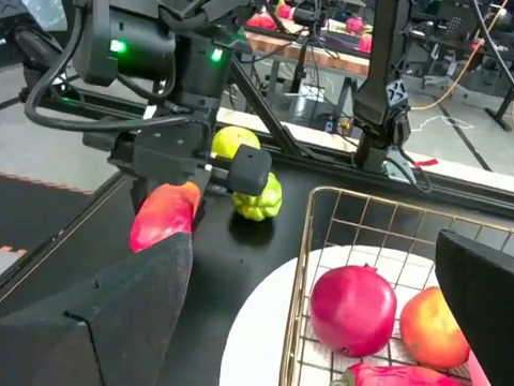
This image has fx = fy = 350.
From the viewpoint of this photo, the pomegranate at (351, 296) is 11.8 inches away.
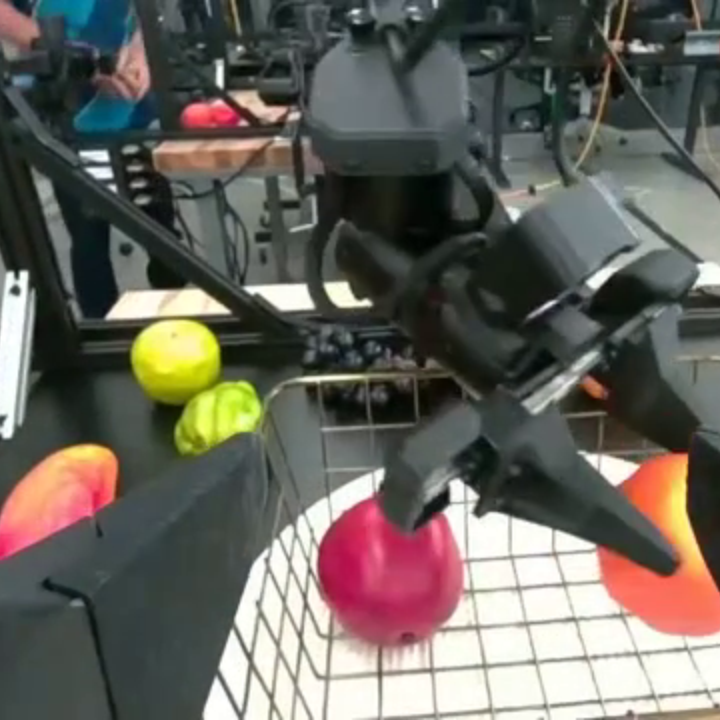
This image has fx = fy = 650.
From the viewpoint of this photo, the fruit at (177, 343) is 21.9 inches away.
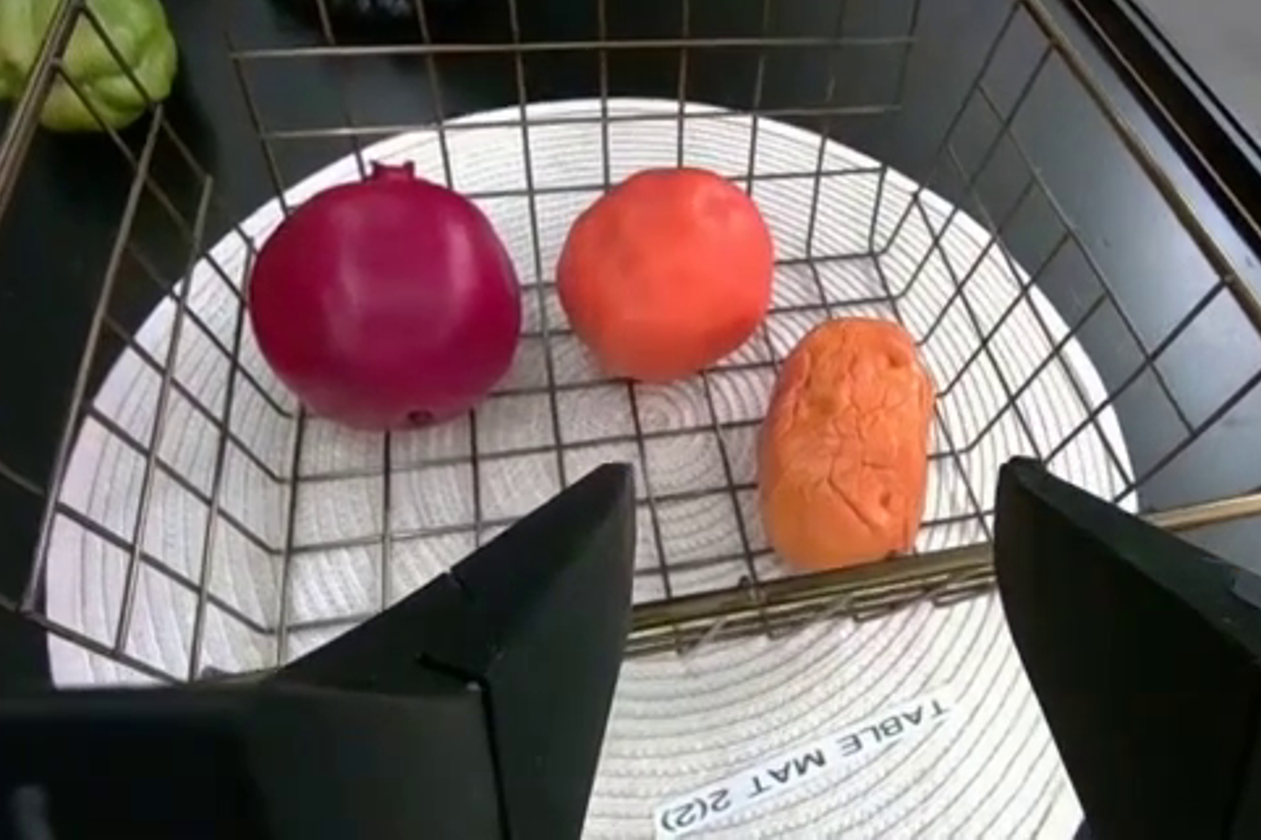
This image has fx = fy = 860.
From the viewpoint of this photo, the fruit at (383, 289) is 9.7 inches away.
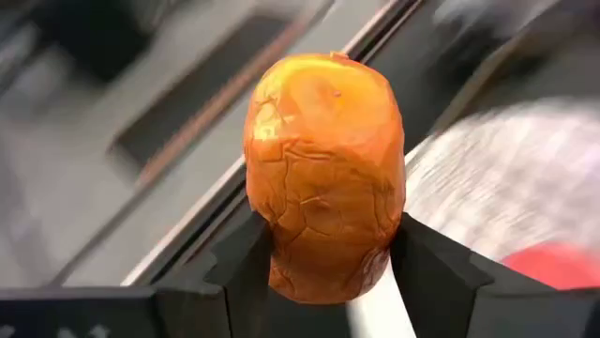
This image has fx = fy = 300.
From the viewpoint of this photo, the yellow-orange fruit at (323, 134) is 3.2 inches away.
